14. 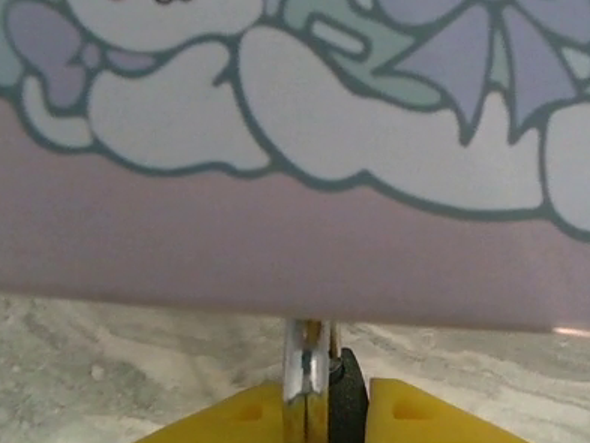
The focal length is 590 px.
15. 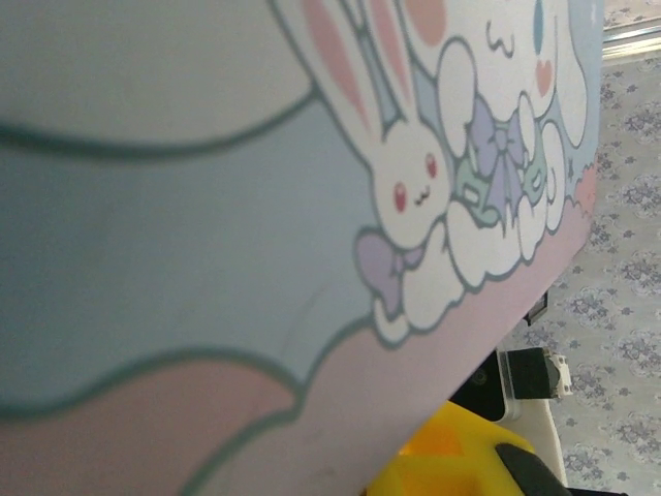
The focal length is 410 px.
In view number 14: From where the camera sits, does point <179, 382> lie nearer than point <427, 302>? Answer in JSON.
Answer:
{"estimate": false}
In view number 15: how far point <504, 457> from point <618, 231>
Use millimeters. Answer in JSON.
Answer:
{"estimate_mm": 689}
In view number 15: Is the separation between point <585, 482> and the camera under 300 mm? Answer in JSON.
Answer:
{"estimate": false}
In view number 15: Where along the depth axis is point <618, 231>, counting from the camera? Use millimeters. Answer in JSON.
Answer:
{"estimate_mm": 612}
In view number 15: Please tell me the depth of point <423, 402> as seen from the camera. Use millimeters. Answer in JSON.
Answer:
{"estimate_mm": 70}
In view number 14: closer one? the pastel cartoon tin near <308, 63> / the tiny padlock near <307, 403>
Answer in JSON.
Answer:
{"estimate": "pastel cartoon tin"}
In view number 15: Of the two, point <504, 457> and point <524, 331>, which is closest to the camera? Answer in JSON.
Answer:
{"estimate": "point <504, 457>"}
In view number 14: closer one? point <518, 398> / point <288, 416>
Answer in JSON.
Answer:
{"estimate": "point <288, 416>"}
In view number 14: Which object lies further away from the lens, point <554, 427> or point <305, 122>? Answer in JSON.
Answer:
{"estimate": "point <554, 427>"}
